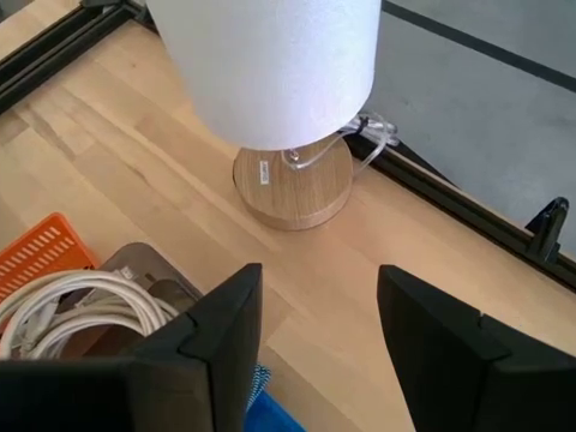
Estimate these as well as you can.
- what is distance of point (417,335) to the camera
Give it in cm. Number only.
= 8.2
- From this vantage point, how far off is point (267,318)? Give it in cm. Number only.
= 41.5
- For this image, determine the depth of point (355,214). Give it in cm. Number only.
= 45.7
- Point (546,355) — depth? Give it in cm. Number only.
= 6.1
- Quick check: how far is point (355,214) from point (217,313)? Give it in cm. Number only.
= 39.5
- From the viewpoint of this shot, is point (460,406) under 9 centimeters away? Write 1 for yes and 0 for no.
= 1
